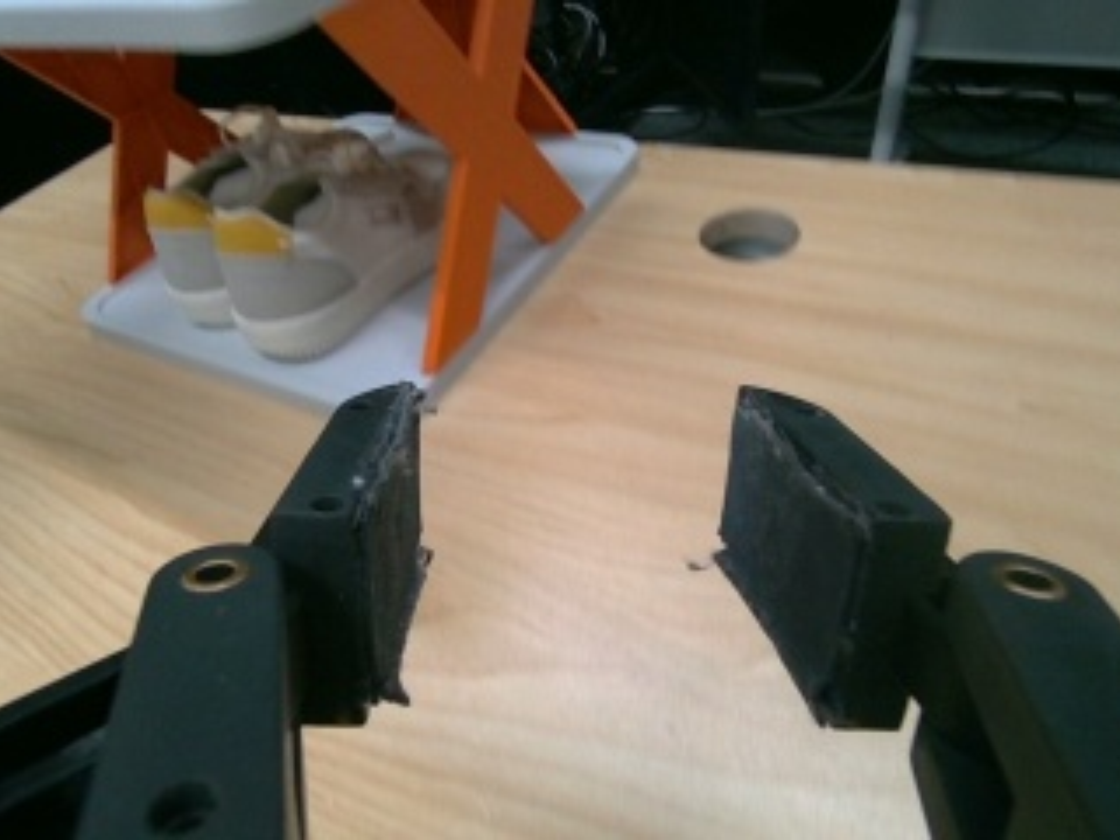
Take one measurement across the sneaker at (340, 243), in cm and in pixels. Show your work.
Actual size ≈ 6.4 cm
Edges: (308, 182), (376, 309)
Apparent size = sqrt((376 - 308)^2 + (309 - 182)^2) = 144 px
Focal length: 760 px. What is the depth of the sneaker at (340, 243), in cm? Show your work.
Distance from the camera = focal length * actual size / apparent size = 760 * 6.4 / 144 = 33.8 cm
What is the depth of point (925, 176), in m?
0.398
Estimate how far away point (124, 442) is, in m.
0.356
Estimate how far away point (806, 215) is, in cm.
39.1
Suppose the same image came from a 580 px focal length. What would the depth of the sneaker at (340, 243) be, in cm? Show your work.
Distance from the camera = focal length * actual size / apparent size = 580 * 6.4 / 144 = 25.8 cm
